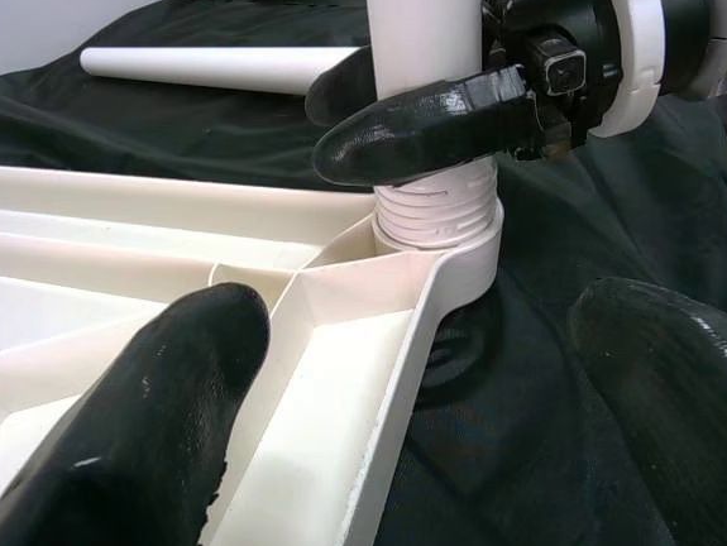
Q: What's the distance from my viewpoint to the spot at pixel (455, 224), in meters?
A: Approx. 0.197m.
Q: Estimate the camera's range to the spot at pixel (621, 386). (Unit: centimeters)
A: Approx. 8.3cm.
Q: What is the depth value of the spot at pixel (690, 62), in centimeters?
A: Approx. 15.9cm.
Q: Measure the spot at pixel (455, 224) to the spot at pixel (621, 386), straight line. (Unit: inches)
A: Approx. 4.7in.
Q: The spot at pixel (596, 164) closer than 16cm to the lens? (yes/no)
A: No.
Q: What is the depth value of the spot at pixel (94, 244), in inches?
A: Approx. 10.1in.
